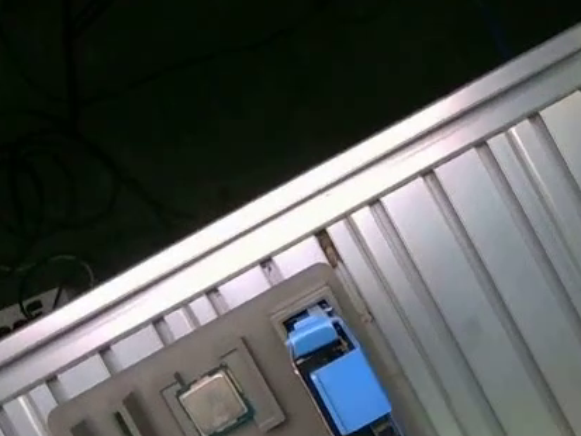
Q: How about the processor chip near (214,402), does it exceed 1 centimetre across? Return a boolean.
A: true
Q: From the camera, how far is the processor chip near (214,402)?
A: Estimated at 34.0 centimetres.
